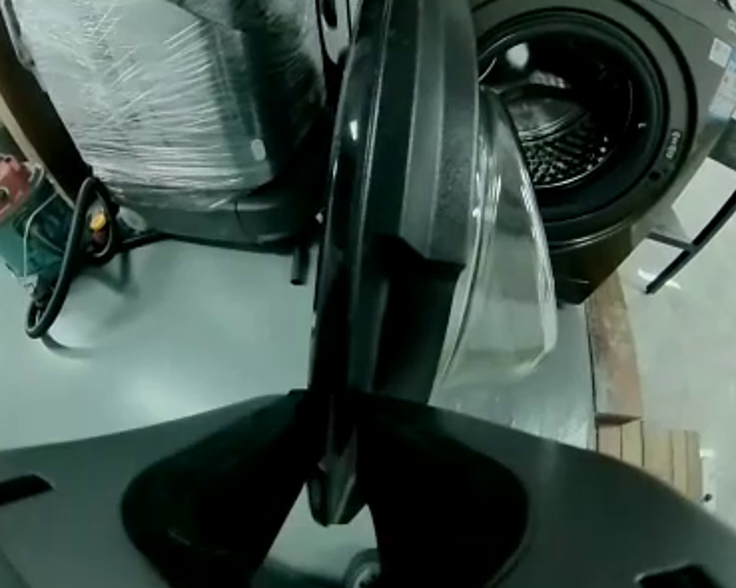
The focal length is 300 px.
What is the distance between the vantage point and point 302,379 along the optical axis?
71.1cm

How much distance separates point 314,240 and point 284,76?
46.9cm

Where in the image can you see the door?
[387, 196]

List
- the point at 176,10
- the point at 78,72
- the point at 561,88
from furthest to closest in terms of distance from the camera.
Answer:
the point at 561,88 → the point at 78,72 → the point at 176,10

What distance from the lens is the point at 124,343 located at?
71.0cm

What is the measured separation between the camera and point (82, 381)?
2.112 ft

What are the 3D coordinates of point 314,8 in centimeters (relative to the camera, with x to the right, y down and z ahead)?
(-13.2, -79.2, 61.1)

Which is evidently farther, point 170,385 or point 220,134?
point 170,385

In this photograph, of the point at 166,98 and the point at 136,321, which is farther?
the point at 136,321

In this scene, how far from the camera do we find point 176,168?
0.596 meters

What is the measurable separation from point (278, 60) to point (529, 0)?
0.501 meters

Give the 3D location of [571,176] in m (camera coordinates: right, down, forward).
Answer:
(0.440, -0.235, 0.557)

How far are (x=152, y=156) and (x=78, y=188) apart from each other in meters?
0.752

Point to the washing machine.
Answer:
(627, 34)

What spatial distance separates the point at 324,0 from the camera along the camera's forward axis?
820 mm

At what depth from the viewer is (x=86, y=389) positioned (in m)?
0.636

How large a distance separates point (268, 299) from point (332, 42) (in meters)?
1.062

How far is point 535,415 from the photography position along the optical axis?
0.673 metres

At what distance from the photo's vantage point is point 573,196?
531 millimetres
